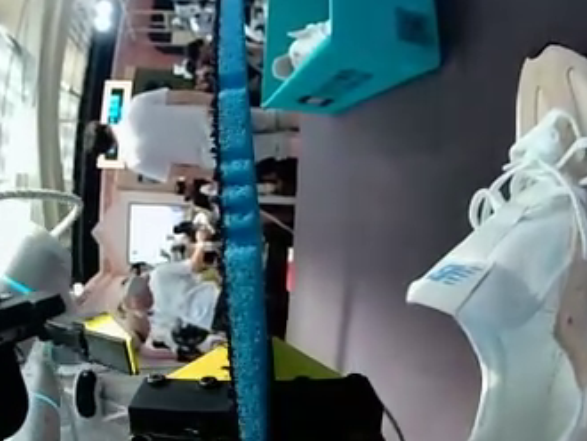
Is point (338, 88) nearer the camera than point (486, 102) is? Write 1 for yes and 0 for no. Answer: 0
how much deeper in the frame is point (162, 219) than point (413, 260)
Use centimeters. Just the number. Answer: 614.1
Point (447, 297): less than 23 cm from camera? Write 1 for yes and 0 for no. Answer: 1
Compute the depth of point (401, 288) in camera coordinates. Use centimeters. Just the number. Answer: 47.4
